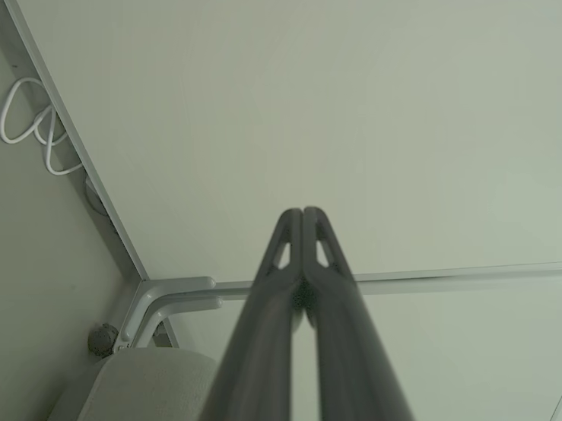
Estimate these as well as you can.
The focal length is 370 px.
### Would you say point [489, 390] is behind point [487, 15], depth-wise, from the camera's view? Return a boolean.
True

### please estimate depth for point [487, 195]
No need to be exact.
Around 71 cm

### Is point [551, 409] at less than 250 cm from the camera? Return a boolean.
True

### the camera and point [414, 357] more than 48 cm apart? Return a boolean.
True

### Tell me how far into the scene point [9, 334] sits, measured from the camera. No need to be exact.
Around 62 cm

